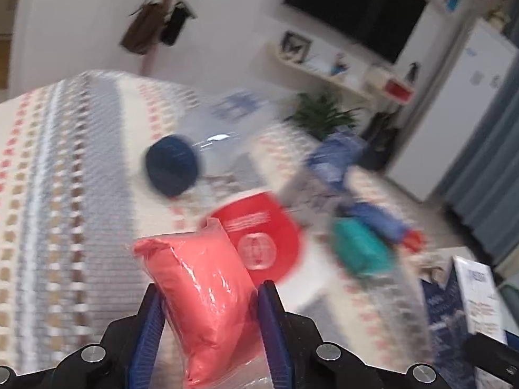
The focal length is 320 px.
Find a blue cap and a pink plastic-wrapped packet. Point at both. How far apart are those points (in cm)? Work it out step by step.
Blue cap: pixel (170, 159), depth ≈ 20.8 cm
Pink plastic-wrapped packet: pixel (202, 278), depth ≈ 10.7 cm
Gap in the image plane ≈ 6.2 cm
Depth gap = 20.8 - 10.7 = 10.1 cm
Straight-line distance = √(gap in the image plane² + depth gap²) = √(6.2² + 10.1²) = 11.9 cm
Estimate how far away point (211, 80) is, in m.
1.79
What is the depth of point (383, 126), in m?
2.33
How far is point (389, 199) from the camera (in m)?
0.37
